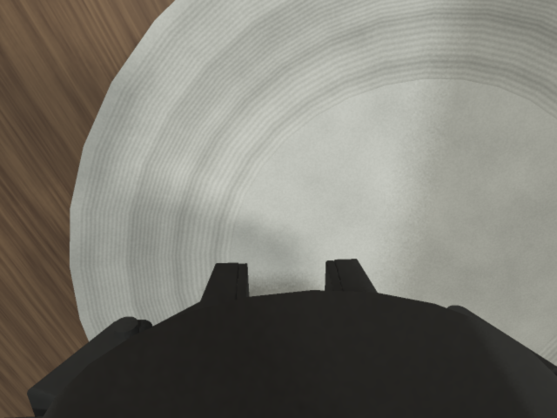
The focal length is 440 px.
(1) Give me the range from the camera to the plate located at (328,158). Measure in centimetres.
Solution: 16.5 centimetres
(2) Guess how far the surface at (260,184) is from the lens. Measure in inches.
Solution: 6.6 inches
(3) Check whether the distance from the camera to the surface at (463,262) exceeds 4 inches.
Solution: Yes
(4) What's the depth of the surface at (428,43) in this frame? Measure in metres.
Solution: 0.146 metres
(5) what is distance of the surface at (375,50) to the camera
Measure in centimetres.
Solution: 14.6 centimetres
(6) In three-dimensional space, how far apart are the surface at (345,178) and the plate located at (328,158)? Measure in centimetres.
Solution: 1.0 centimetres
